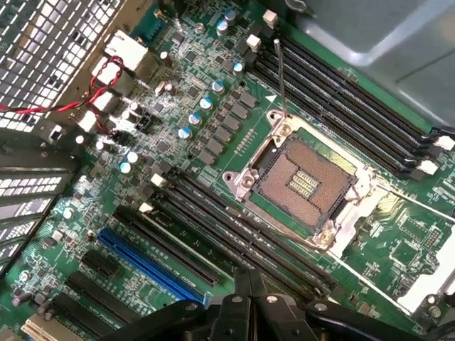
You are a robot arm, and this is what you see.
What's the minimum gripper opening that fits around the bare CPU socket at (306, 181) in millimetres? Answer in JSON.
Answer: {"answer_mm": 58}
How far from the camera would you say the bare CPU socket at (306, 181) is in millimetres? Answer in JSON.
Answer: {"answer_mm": 208}
